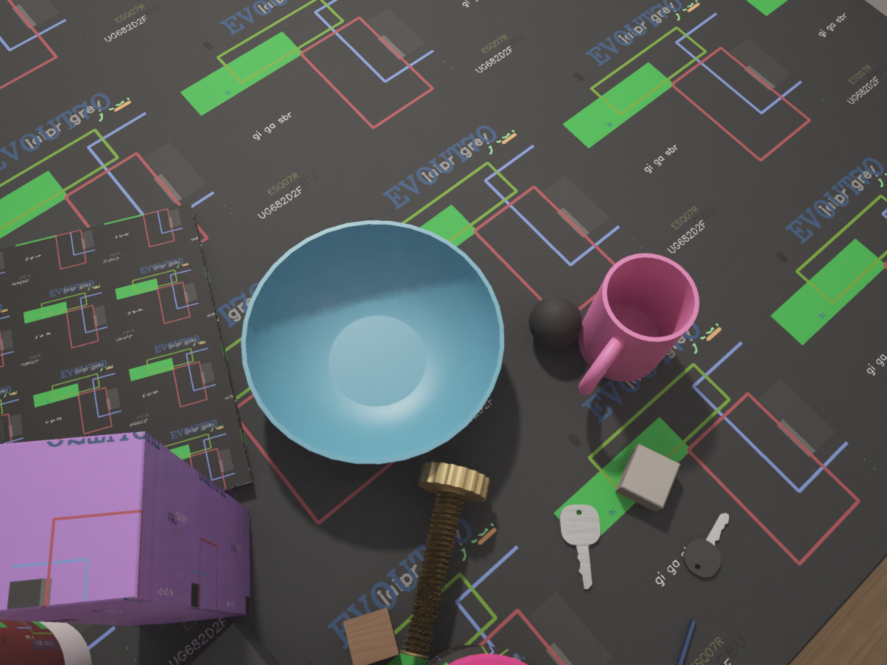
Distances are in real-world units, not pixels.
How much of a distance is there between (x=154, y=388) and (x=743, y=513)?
0.435 meters

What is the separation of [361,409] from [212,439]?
107mm

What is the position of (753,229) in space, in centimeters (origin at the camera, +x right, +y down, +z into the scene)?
(25.8, -8.6, 62.8)

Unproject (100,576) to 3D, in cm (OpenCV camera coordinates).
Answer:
(-13.8, 9.8, 30.3)

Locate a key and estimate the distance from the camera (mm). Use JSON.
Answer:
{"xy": [705, 551], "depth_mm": 525}

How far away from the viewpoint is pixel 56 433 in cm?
53.3

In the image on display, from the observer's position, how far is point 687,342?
0.587 m

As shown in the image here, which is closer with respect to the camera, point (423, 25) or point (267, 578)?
point (267, 578)

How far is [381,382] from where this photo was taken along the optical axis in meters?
0.563

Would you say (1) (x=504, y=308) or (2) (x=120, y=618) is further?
(1) (x=504, y=308)

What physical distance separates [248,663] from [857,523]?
426mm

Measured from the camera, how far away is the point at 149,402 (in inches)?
21.41

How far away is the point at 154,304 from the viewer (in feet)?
1.879

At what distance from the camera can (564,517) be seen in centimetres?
53.1

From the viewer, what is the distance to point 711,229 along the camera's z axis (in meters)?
0.627

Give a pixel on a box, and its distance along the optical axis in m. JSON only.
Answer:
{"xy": [117, 535], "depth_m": 0.309}

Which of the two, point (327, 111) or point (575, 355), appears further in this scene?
point (327, 111)

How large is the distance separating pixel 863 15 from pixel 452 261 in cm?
49.6

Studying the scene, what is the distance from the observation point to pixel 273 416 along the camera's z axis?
0.498 metres
